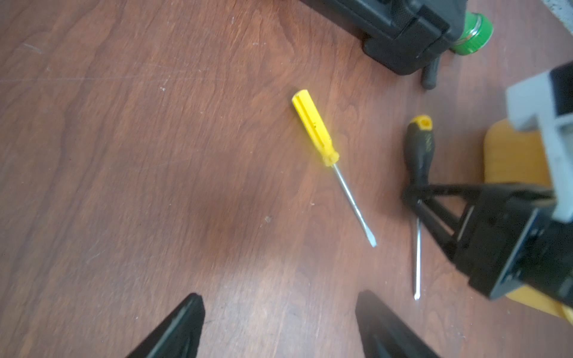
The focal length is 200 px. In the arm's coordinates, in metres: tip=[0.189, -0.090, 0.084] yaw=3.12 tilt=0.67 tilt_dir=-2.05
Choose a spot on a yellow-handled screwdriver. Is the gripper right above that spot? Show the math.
Yellow-handled screwdriver: pixel (316, 129)
Going straight down, the gripper lands at: (251, 258)
Error right in the image ~ 0.055 m
Error up in the image ~ 0.106 m
Image right, in the arm's axes = (cos(yaw), sin(yaw)) = (cos(3.12), sin(3.12)) = (-1.000, 0.022)
Image up, in the arm's axes = (-sin(yaw), cos(yaw)) = (-0.022, -1.000)
Move = error right * image right + error up * image up = 0.055 * (-1.000, 0.022) + 0.106 * (-0.022, -1.000) = (-0.057, -0.105) m
Goal = tip + move = (0.189, -0.090) + (-0.057, -0.105) = (0.132, -0.195) m
Length of the move = sqrt((-0.057)**2 + (-0.105)**2) = 0.119 m
Lined up (within 0.02 m)? 0.119 >= 0.02, so no
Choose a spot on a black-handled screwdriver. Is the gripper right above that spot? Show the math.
Black-handled screwdriver: pixel (418, 154)
Going straight down, the gripper lands at: (251, 258)
Error right in the image ~ 0.179 m
Error up in the image ~ 0.093 m
Image right, in the arm's axes = (cos(yaw), sin(yaw)) = (cos(3.12), sin(3.12)) = (-1.000, 0.022)
Image up, in the arm's axes = (-sin(yaw), cos(yaw)) = (-0.022, -1.000)
Move = error right * image right + error up * image up = 0.179 * (-1.000, 0.022) + 0.093 * (-0.022, -1.000) = (-0.181, -0.089) m
Goal = tip + move = (0.189, -0.090) + (-0.181, -0.089) = (0.008, -0.179) m
Length of the move = sqrt((-0.181)**2 + (-0.089)**2) = 0.202 m
Lined up (within 0.02 m)? 0.202 >= 0.02, so no
